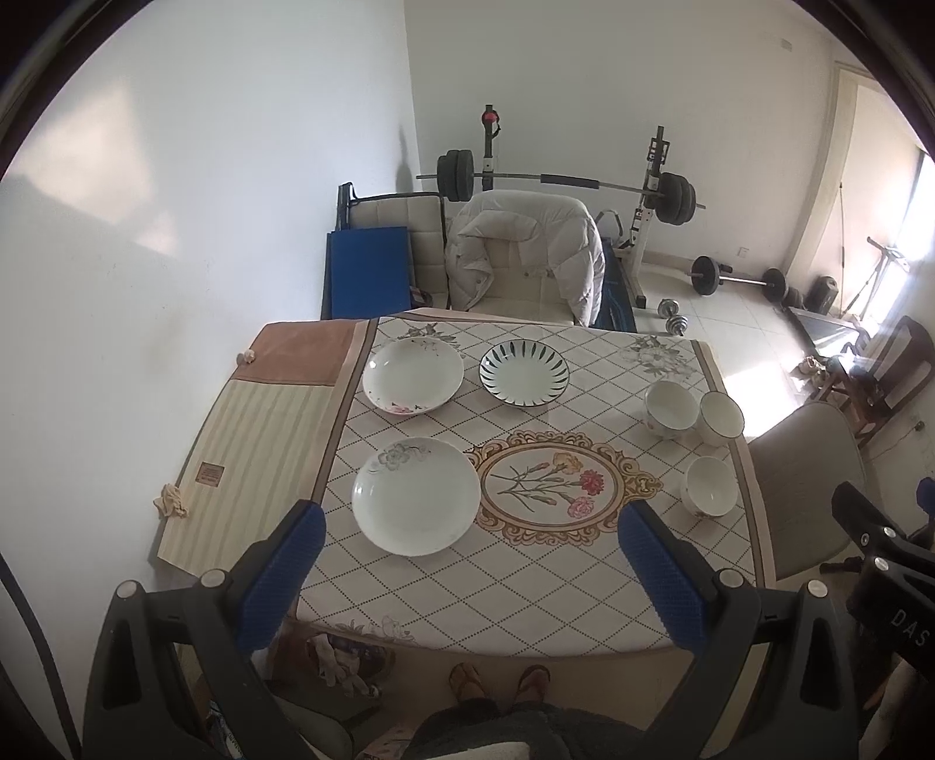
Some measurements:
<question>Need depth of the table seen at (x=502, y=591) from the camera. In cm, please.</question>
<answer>47.0 centimeters</answer>
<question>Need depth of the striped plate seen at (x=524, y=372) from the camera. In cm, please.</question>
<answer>73.1 centimeters</answer>
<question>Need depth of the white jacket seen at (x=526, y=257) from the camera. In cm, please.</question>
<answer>122.7 centimeters</answer>
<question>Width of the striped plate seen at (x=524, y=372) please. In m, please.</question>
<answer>0.189 meters</answer>
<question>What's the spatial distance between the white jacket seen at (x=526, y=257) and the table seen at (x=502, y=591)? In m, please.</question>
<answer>1.110 meters</answer>
